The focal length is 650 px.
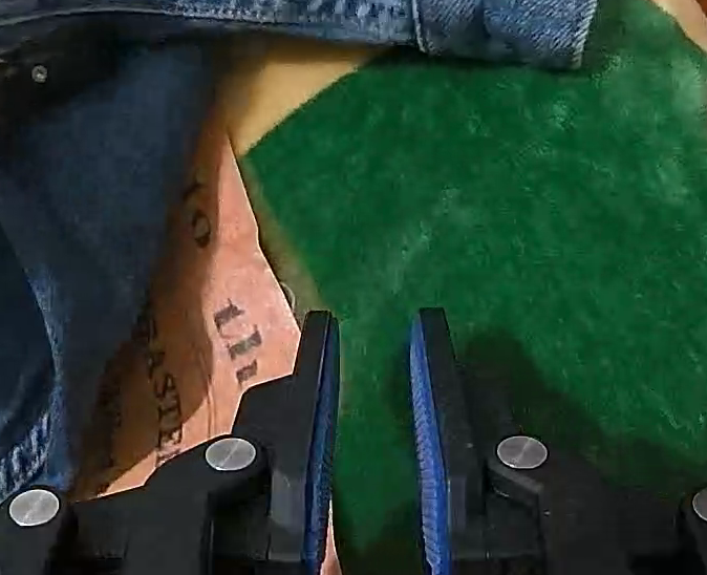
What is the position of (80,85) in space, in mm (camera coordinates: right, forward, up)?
(-79, 167, 55)

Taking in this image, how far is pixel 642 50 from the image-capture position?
142mm

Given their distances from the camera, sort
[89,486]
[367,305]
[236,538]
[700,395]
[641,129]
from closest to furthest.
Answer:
[236,538], [700,395], [641,129], [367,305], [89,486]

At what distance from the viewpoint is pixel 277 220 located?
0.584 feet

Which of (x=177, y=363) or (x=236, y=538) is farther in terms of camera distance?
(x=177, y=363)

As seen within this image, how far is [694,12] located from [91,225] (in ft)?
0.592

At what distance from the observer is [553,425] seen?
0.129 meters

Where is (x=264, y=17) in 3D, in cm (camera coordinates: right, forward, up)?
(-2.5, 16.5, 7.3)

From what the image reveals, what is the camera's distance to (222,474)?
79 millimetres

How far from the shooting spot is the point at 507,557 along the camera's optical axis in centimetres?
7.0

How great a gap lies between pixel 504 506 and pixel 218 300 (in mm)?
121

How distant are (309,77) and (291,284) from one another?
0.064 meters

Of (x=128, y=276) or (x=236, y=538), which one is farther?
(x=128, y=276)

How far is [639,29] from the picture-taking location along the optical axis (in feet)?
0.475

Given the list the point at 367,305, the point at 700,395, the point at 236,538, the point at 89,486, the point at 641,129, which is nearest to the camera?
the point at 236,538

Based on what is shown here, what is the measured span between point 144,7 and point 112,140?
0.130ft

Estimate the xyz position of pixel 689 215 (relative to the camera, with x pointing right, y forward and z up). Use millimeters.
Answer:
(72, 125, 13)

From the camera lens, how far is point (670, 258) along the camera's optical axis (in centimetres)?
12.5

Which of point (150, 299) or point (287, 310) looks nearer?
point (287, 310)

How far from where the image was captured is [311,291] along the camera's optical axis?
0.169 meters

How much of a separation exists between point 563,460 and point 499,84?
108 mm

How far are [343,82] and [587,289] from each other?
0.093m

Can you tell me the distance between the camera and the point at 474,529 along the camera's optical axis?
73mm
